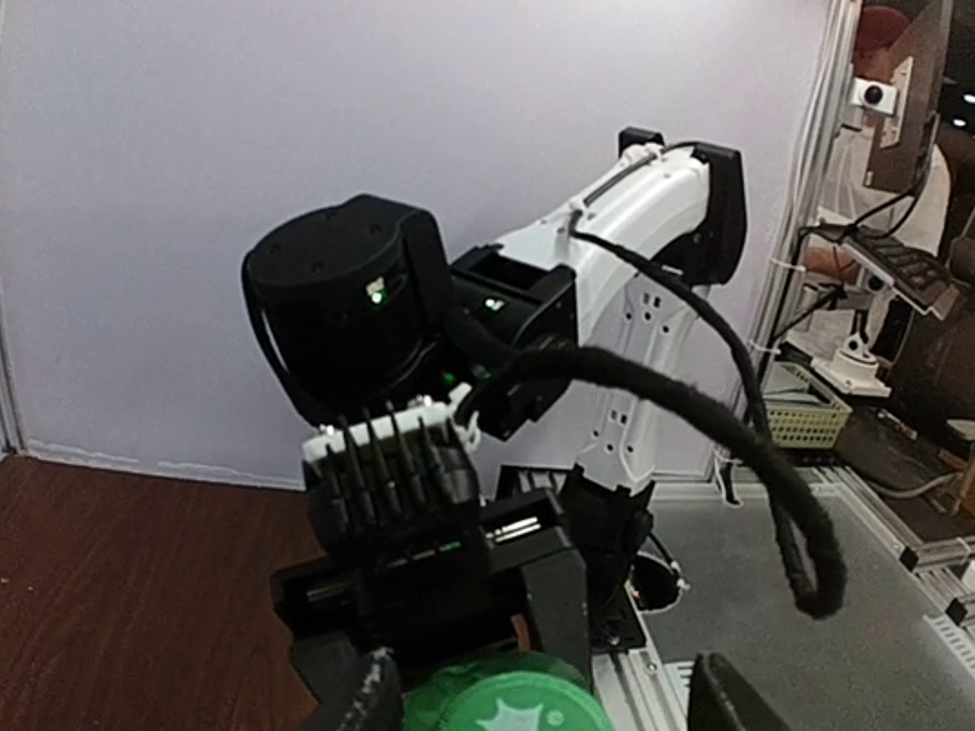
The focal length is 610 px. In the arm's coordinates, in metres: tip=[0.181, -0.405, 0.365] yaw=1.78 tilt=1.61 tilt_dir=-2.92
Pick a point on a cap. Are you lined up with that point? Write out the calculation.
Cap: pixel (513, 730)
Going straight down, the gripper lands at: (542, 694)
Gap right in the picture ≈ -0.004 m
Gap up in the picture ≈ -0.006 m
Picture right, in the arm's axes = (cos(yaw), sin(yaw)) = (cos(1.78), sin(1.78)) = (-0.208, 0.978)
Picture up, in the arm's axes = (-sin(yaw), cos(yaw)) = (-0.978, -0.208)
Move = gap right × picture right + gap up × picture up = -0.004 × (-0.208, 0.978) + (-0.006) × (-0.978, -0.208) = (0.007, -0.003) m
New position = tip + move = (0.181, -0.405) + (0.007, -0.003) = (0.188, -0.408) m
Length of the move = √(0.007² + (-0.003)²) = 0.008 m
Lined up (within 0.02 m)? 0.008 < 0.02, so yes
